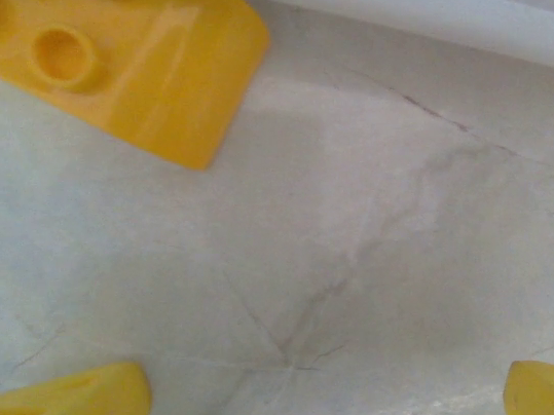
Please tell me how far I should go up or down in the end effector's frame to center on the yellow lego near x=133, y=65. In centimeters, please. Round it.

up by 7

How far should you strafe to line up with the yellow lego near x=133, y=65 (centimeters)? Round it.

left by 3

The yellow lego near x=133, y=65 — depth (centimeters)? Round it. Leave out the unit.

7

